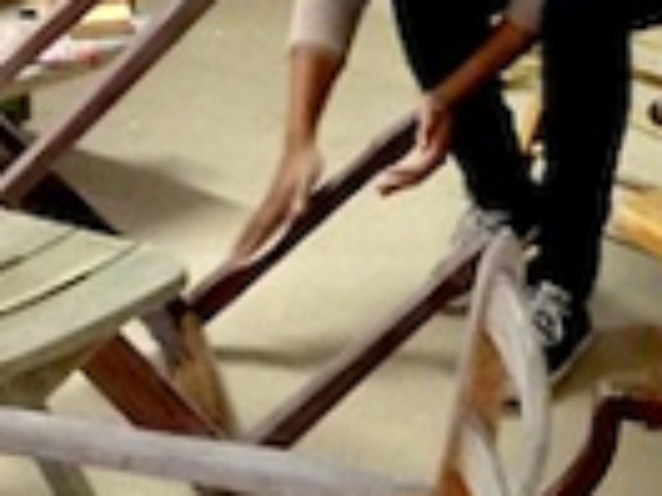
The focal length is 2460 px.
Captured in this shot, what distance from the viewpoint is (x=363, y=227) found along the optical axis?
364 cm

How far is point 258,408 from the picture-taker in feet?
10.2

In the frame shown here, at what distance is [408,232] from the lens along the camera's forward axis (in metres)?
3.61

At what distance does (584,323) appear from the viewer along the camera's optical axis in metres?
3.21

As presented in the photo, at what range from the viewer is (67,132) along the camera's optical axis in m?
2.90

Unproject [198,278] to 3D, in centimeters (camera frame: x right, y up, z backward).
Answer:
(-18, -4, -342)

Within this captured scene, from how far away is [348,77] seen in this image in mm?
4197

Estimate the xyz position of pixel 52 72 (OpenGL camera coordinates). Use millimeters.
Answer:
(-406, 256, -3605)

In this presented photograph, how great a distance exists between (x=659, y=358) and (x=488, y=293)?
5.41 ft

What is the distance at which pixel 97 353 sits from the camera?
8.52 ft

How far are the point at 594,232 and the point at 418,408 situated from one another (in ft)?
1.05

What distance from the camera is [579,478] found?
2.18 metres

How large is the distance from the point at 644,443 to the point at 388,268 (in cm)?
59

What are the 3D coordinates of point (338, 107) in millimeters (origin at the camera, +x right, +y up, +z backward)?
(13, 231, -4052)

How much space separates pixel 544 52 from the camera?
3.00m
